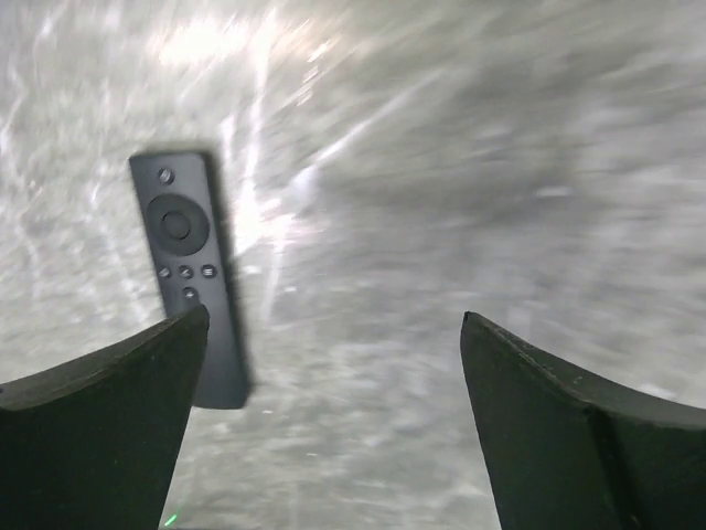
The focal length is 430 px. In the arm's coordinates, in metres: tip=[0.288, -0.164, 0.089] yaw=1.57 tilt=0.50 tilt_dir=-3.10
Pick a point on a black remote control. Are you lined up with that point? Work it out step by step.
Black remote control: at (180, 199)
Going straight down, the gripper lands at: (346, 243)
Gap right in the picture ≈ -0.080 m
Gap up in the picture ≈ 0.025 m
Picture right, in the arm's axes = (cos(yaw), sin(yaw)) = (cos(1.57), sin(1.57)) = (0.001, 1.000)
Picture up, in the arm's axes = (-sin(yaw), cos(yaw)) = (-1.000, 0.001)
Move = gap right × picture right + gap up × picture up = -0.080 × (0.001, 1.000) + 0.025 × (-1.000, 0.001) = (-0.025, -0.080) m
Goal = tip + move = (0.288, -0.164) + (-0.025, -0.080) = (0.263, -0.244) m
Distance to move = √((-0.025)² + (-0.080)²) = 0.084 m
Lined up (within 0.02 m)? 0.084 ≥ 0.02, so no
